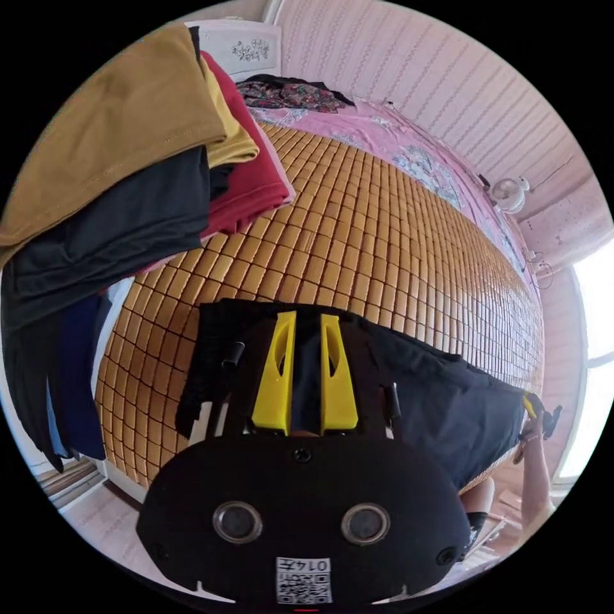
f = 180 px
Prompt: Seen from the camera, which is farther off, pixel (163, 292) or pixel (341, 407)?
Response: pixel (163, 292)

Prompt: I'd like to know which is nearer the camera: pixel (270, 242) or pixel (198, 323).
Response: pixel (198, 323)

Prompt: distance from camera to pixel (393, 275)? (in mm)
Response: 264 mm

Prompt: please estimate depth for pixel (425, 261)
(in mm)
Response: 291 mm

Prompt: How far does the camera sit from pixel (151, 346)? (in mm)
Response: 173 mm

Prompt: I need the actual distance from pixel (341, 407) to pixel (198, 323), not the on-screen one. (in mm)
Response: 194 mm

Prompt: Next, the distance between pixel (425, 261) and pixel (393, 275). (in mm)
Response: 98 mm

